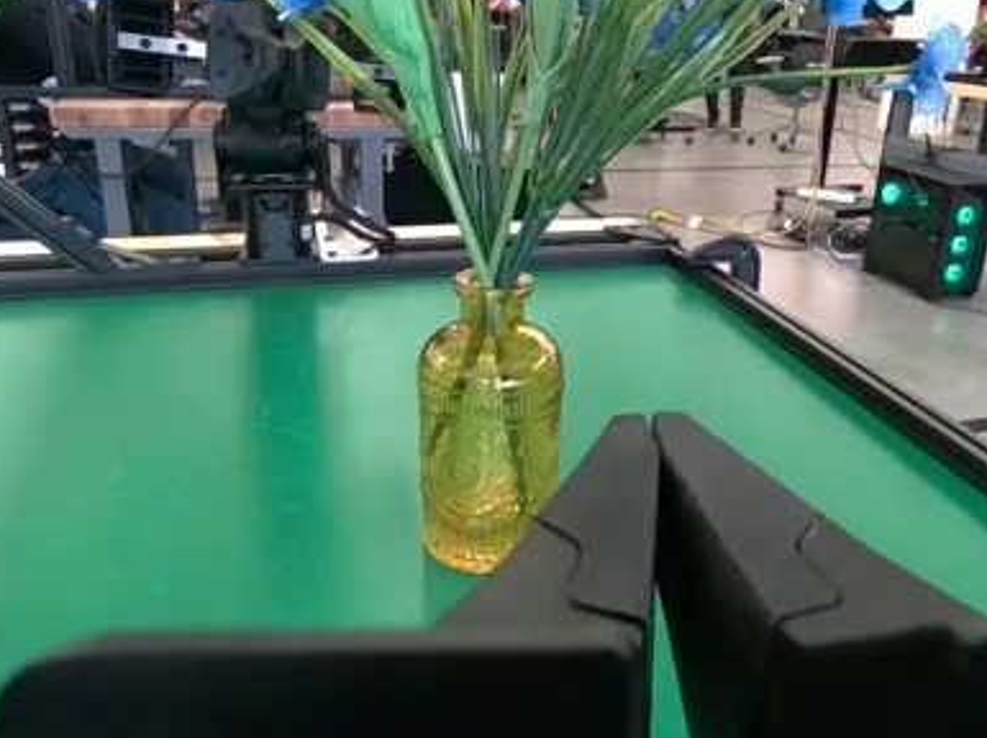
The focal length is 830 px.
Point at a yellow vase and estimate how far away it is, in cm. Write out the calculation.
Position in the image: (488, 370)
Edges: (421, 422), (560, 422)
Apparent span = 560 - 421 = 139 px
Real span ≈ 5.9 cm
Distance from the camera = focal length * real span / apparent span = 830 * 5.9 / 139 = 35.2 cm
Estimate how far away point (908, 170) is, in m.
3.496
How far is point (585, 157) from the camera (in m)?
0.318
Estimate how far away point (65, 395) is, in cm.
48.4
